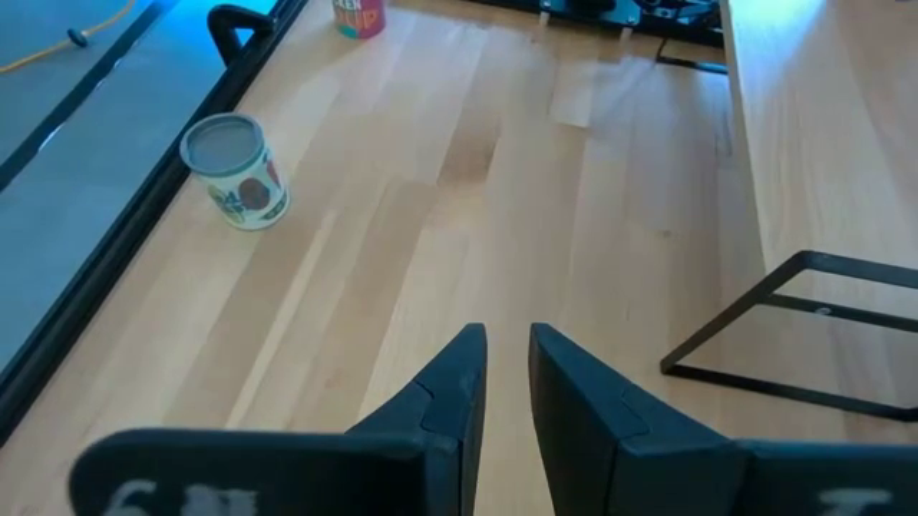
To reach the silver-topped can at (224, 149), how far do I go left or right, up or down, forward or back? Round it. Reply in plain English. To get to the silver-topped can at (224, 149): 21 cm to the left, 1 cm up and 29 cm forward.
